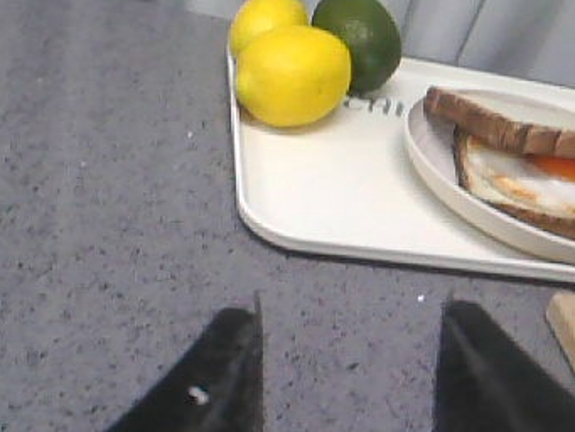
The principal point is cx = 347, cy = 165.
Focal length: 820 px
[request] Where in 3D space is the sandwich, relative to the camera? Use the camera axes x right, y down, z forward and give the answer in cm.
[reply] (12.4, 0.0, 51.7)
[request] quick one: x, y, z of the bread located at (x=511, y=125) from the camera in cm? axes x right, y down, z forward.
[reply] (9.5, -2.3, 47.8)
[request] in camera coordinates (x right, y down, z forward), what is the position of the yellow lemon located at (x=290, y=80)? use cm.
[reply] (-3.4, -5.2, 50.6)
